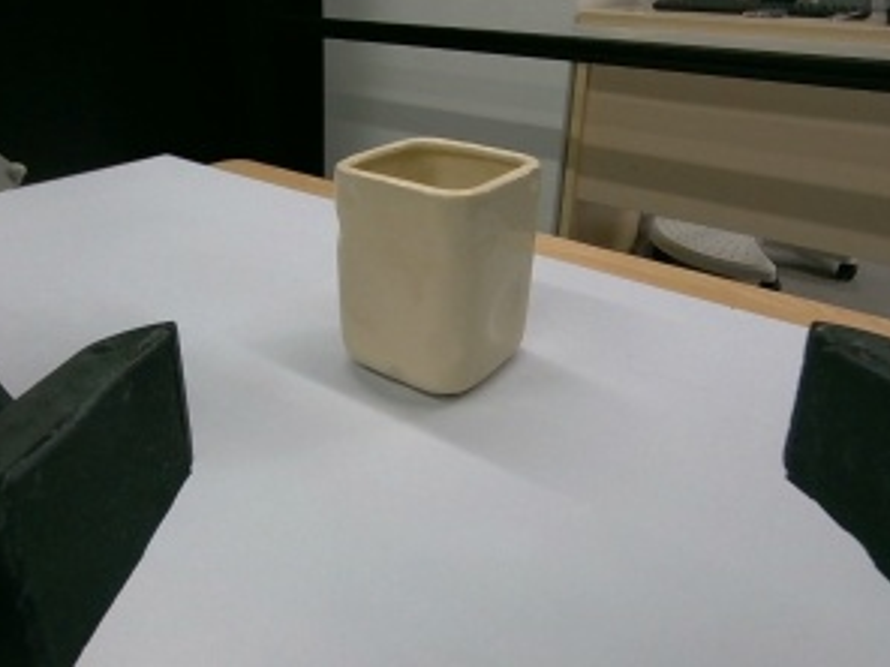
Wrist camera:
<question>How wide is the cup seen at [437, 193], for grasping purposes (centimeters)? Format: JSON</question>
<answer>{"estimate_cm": 9}</answer>
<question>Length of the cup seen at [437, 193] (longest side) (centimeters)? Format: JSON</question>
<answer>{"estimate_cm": 13}</answer>
